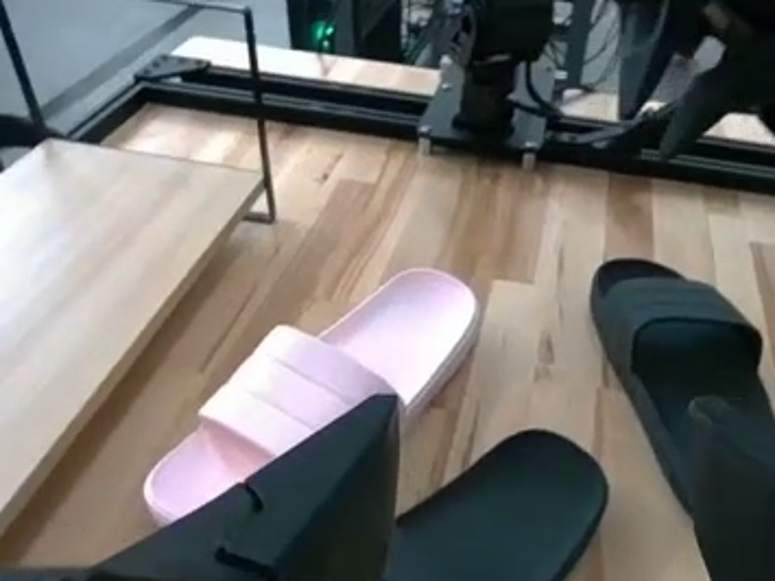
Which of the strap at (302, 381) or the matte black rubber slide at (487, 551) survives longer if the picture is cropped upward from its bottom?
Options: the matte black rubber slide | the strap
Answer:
the strap
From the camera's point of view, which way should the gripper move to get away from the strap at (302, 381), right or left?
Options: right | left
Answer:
right
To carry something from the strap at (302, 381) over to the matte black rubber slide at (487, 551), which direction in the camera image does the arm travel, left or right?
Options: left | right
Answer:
right
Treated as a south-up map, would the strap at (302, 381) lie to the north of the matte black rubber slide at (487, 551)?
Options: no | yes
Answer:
no
